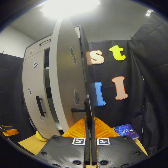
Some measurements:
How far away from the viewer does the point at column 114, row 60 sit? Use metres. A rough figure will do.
Close to 0.86 m.
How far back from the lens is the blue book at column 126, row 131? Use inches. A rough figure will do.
About 18 in from the camera.
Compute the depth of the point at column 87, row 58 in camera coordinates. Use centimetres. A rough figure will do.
Roughly 36 cm.
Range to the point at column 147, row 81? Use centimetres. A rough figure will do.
That's 60 cm.
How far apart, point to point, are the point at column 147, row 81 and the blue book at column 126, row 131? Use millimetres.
~624 mm
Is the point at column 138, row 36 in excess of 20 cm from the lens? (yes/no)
yes
